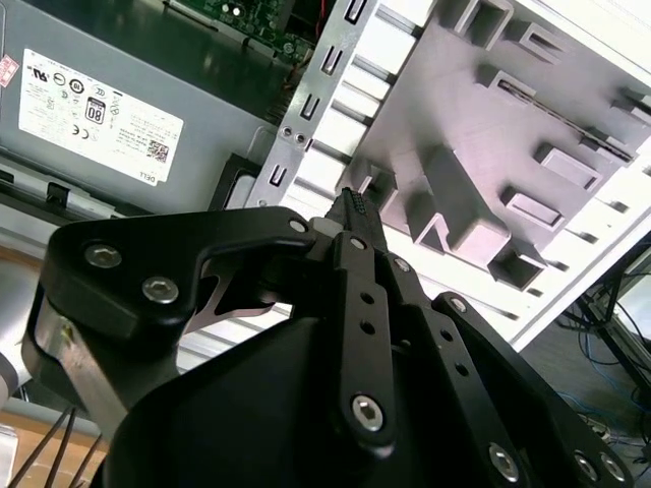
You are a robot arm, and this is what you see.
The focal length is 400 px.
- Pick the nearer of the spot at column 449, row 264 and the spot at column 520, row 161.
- the spot at column 520, row 161
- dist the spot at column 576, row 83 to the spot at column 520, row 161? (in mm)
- 72 mm
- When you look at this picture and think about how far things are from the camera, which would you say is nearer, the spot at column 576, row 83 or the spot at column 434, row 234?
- the spot at column 576, row 83
